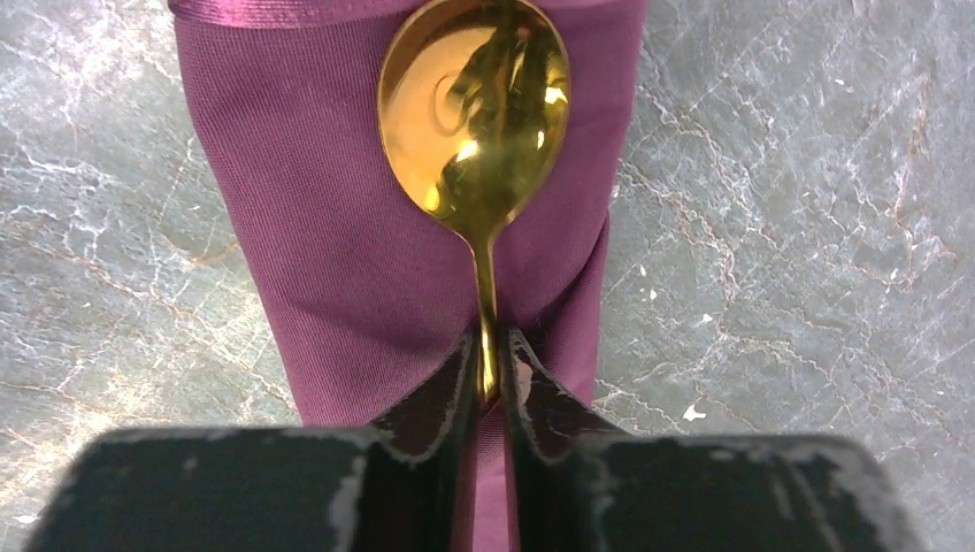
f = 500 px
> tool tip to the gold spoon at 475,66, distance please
76 mm.
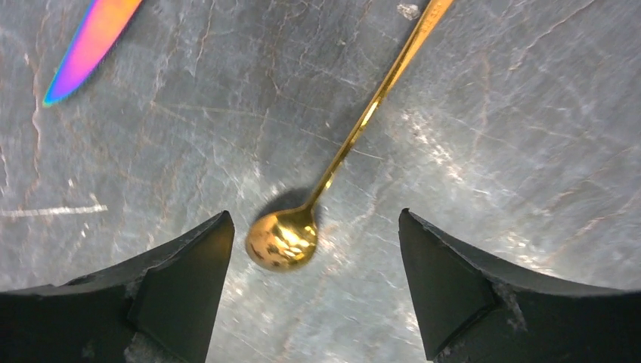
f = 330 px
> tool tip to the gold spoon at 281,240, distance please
50 mm.
